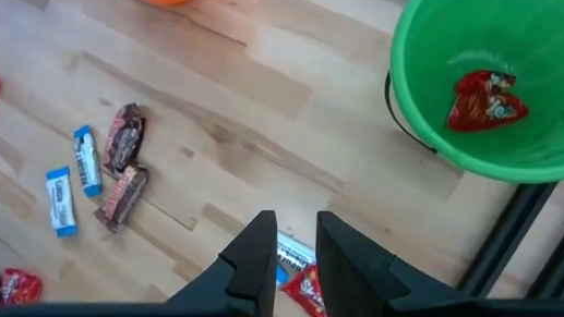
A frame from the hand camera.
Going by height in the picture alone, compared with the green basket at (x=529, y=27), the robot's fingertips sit lower.
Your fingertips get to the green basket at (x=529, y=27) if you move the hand 21.3 cm to the right, 6.5 cm up and 23.1 cm forward.
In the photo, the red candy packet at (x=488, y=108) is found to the right of the gripper.
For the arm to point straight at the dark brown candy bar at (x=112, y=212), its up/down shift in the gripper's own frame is 15.3 cm down.
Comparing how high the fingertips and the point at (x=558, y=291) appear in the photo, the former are higher.
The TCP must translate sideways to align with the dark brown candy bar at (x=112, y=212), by 21.1 cm to the left.
